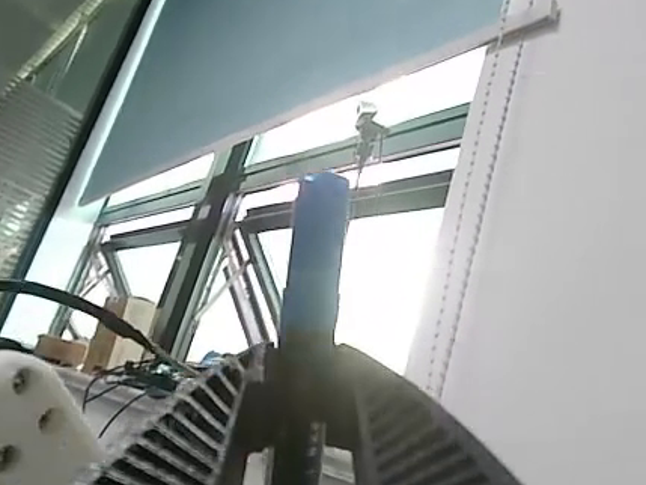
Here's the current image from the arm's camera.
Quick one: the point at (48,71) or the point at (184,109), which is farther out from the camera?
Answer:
the point at (48,71)
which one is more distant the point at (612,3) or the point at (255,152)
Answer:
the point at (255,152)
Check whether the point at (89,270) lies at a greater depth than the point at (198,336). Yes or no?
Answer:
yes
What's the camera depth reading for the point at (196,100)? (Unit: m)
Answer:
1.61 m
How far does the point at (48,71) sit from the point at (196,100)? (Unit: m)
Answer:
0.80 m
